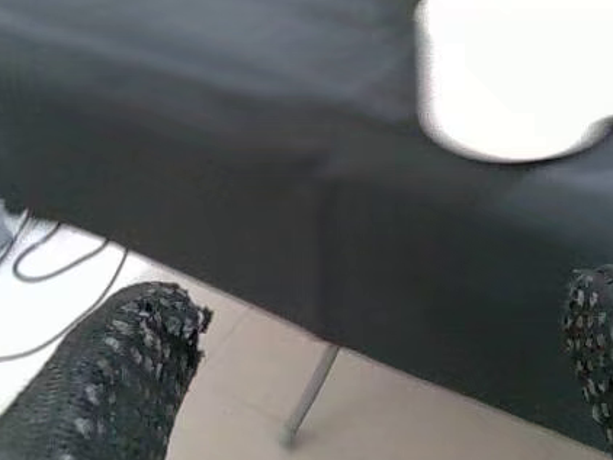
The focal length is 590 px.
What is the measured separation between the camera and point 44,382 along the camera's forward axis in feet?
0.221

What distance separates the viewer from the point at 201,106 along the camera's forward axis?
247 millimetres

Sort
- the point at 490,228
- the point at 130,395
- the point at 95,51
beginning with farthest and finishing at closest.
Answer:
the point at 95,51 > the point at 490,228 > the point at 130,395

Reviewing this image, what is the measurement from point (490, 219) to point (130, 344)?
0.148 m

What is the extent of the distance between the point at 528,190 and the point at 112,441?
0.527 ft

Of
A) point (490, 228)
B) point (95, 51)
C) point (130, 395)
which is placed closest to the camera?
point (130, 395)

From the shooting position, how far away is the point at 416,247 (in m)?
0.216

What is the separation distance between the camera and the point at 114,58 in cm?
26.9

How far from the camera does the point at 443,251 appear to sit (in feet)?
0.688

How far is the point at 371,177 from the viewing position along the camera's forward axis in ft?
0.702

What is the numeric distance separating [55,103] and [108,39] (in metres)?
0.040

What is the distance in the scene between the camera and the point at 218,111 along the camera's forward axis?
24.3 cm

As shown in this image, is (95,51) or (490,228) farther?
(95,51)

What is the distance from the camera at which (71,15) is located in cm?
29.6

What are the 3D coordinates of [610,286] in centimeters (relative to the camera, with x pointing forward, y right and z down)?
(8.5, 4.5, 0.8)

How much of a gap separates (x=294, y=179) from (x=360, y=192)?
0.096 feet

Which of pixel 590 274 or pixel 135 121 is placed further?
pixel 135 121

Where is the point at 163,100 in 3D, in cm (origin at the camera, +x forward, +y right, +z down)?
(25.6, -6.2, -5.5)

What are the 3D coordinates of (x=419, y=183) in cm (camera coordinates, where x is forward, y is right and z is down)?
(20.6, 3.9, -1.6)

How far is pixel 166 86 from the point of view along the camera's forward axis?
25.5cm

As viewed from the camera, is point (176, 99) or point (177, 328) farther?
point (176, 99)

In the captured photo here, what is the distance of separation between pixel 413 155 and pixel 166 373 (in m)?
0.143

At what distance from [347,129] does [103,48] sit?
128 millimetres
